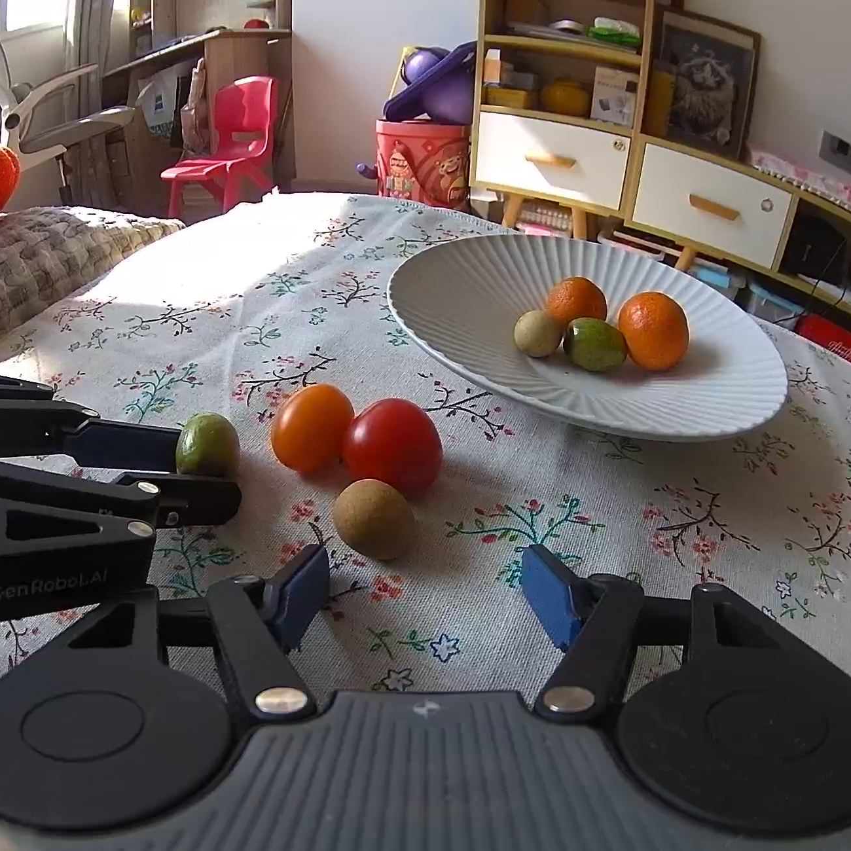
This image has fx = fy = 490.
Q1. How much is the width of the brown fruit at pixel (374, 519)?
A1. Best guess: 1 inch.

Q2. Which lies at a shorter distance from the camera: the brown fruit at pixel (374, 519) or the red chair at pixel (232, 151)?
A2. The brown fruit, by the look of it.

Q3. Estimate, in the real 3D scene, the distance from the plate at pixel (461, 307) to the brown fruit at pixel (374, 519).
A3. About 6 inches.

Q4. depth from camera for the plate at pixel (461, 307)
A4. Maybe 10 inches.

